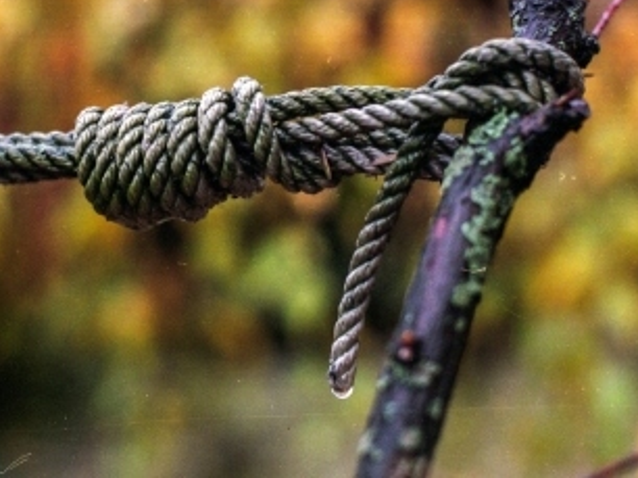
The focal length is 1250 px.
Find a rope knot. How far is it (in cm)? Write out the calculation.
Pixel: (178, 155)
Edges: (78, 174), (274, 136)
Size in pixels = √((274 - 78)² + (174 - 136)²) = 200 px
Real size ≈ 5.0 cm
Depth = focal length × real size / size in pixels = 1250 × 5.0 / 200 = 31.2 cm
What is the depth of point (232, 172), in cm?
31.0
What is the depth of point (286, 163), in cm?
31.2
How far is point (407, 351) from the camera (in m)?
0.248
